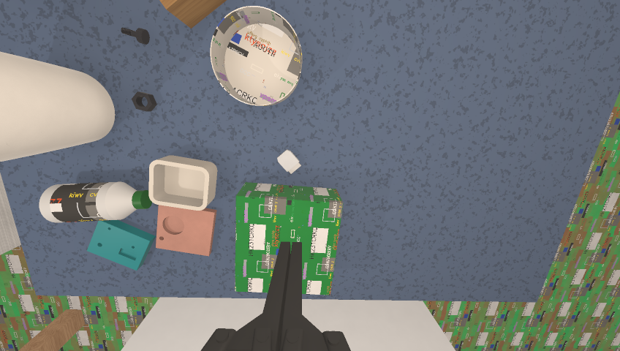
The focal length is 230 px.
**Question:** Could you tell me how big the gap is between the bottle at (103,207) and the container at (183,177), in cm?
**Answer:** 1.0

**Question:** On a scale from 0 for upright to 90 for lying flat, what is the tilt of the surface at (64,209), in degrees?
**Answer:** 89

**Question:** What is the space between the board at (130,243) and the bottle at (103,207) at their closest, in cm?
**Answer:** 0.9

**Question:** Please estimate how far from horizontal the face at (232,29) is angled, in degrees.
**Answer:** 88

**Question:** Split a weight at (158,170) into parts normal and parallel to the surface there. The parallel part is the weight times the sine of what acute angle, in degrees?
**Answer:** 90

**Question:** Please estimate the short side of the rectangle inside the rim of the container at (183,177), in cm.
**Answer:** 6.0

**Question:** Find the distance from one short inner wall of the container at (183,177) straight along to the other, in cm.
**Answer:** 7.6

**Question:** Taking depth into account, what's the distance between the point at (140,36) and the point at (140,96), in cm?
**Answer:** 8.2

